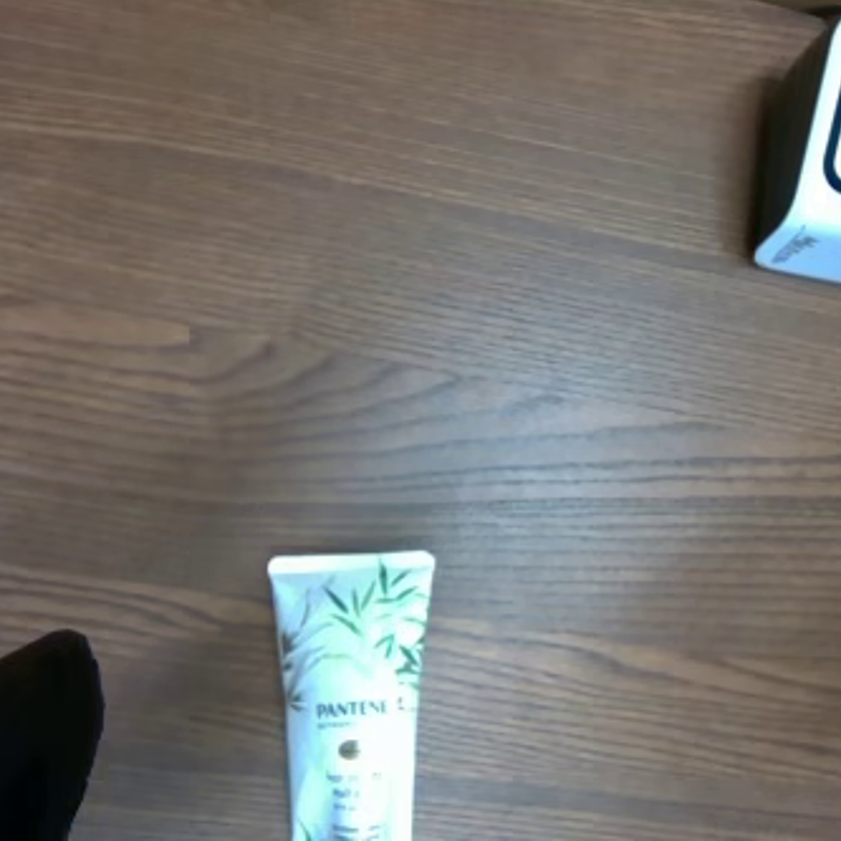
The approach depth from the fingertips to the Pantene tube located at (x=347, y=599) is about 23.0 cm.
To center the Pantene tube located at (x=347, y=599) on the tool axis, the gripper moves 8.0 cm to the left and 18.5 cm down.
